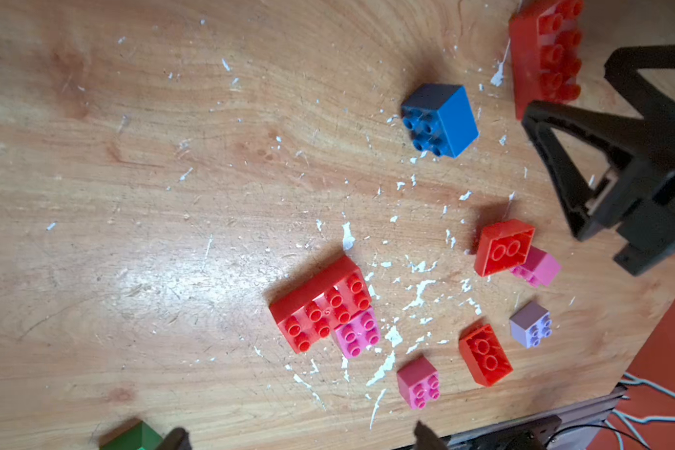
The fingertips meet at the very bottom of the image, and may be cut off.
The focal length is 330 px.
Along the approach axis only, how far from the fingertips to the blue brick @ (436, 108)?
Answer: roughly 0.127 m
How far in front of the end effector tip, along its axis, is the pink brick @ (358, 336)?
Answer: roughly 0.126 m
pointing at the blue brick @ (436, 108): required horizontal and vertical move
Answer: right by 0.074 m; up by 0.075 m
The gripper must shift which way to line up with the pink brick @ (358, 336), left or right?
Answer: right
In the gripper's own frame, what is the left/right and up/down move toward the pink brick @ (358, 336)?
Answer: right by 0.044 m; down by 0.068 m
